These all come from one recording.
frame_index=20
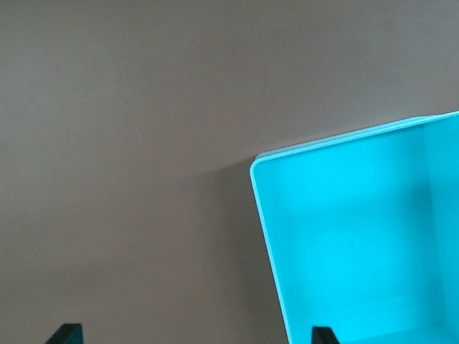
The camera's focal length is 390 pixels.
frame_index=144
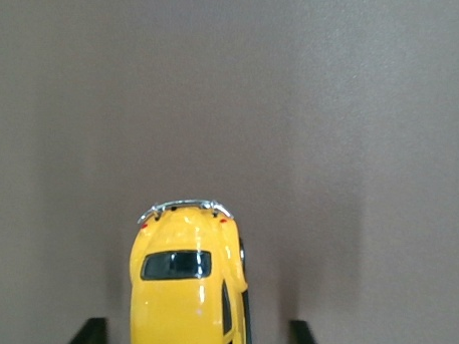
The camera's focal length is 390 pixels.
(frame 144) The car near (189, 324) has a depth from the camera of 0.120 meters.
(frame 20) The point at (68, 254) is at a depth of 0.534 meters.
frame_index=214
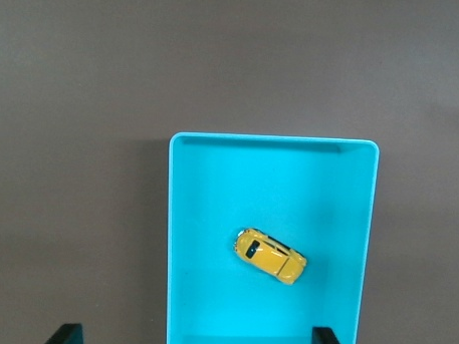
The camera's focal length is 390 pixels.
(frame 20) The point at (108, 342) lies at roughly 0.559 meters from the camera.
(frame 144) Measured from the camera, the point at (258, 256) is 0.164 meters away.
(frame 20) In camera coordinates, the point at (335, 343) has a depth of 0.130 meters.
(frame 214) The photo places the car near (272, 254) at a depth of 0.533 meters.
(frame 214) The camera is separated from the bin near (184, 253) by 0.557 meters.
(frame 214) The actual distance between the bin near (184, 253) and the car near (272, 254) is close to 0.128 meters.
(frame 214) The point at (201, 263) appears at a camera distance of 0.562 meters.
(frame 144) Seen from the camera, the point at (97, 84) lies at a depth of 0.180 meters.
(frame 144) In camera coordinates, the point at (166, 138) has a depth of 0.174 meters.
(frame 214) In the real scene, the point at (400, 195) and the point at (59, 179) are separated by 0.483 meters, point to point.
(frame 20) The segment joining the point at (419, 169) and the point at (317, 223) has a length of 0.150 meters.
